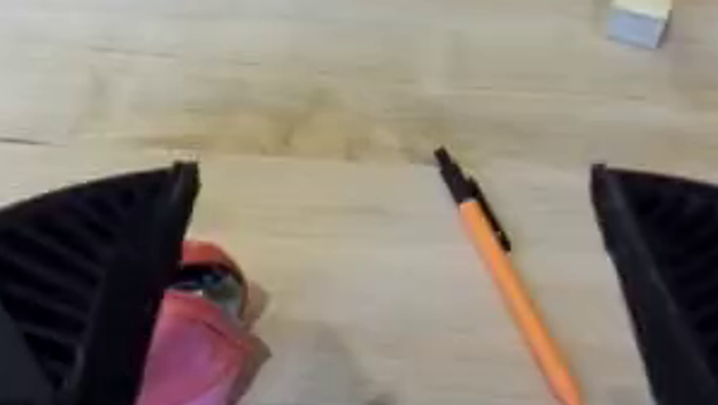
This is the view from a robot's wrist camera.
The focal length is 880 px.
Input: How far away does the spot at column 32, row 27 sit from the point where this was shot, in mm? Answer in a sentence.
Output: Relative to the camera, the spot at column 32, row 27 sits at a depth of 528 millimeters.
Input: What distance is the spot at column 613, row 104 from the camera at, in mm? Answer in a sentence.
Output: The camera is separated from the spot at column 613, row 104 by 486 millimeters.
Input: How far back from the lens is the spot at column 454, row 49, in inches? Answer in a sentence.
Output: From the lens, the spot at column 454, row 49 is about 20.0 inches away.
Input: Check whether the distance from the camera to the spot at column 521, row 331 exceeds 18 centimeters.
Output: yes
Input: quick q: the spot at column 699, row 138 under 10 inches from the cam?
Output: no
